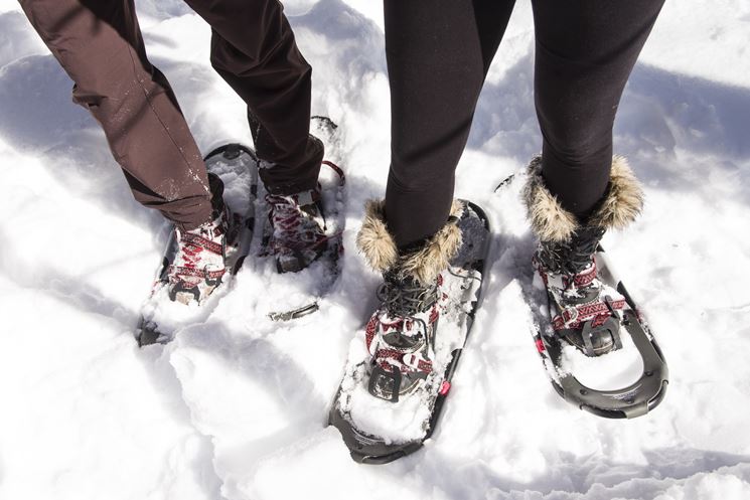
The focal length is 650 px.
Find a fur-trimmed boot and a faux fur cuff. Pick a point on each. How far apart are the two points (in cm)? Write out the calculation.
Fur-trimmed boot: pixel (405, 302), depth ≈ 100.3 cm
Faux fur cuff: pixel (565, 220), depth ≈ 90.9 cm
Difference in the image plane ≈ 24.9 cm
Depth difference = 100.3 - 90.9 = 9.4 cm
Total distance = √(difference in the image plane² + depth difference²) = √(24.9² + 9.4²) = 26.6 cm
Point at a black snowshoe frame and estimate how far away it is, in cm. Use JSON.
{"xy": [397, 451], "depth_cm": 101.2}
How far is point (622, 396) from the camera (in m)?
1.01
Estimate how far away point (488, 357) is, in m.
1.08
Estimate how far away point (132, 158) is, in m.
1.05
